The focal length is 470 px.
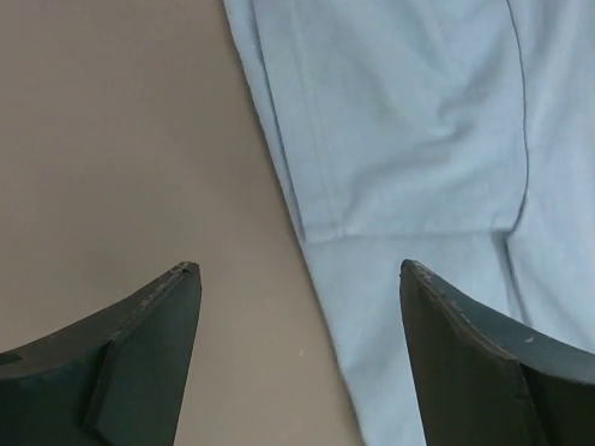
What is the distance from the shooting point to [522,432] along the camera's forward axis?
67 millimetres

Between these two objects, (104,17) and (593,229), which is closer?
(104,17)

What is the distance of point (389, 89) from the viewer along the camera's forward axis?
26.3 centimetres

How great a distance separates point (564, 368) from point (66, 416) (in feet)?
0.237

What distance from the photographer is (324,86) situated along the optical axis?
258 millimetres

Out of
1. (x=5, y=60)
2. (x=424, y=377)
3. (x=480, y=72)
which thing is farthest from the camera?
(x=480, y=72)

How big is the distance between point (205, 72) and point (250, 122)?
0.121 ft

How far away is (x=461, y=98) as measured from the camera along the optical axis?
0.271 metres

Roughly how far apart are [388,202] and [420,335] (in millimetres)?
145

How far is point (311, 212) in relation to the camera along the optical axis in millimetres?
256

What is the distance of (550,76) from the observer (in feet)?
0.922

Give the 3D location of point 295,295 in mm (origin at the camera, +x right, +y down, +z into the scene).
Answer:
(-1, 41, 265)

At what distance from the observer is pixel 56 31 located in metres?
0.245

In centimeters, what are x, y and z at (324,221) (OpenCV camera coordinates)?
(1.5, -0.1, 25.7)

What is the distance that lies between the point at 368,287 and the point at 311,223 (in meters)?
0.048

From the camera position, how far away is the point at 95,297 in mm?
248

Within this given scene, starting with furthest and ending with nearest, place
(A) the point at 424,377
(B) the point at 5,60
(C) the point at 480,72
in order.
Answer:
1. (C) the point at 480,72
2. (B) the point at 5,60
3. (A) the point at 424,377

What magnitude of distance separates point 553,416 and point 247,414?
226 mm

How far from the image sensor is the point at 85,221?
247mm

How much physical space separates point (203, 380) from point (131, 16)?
0.665ft

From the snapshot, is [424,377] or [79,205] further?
[79,205]

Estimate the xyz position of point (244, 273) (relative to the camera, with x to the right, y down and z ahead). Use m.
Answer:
(-0.030, 0.028, 0.260)
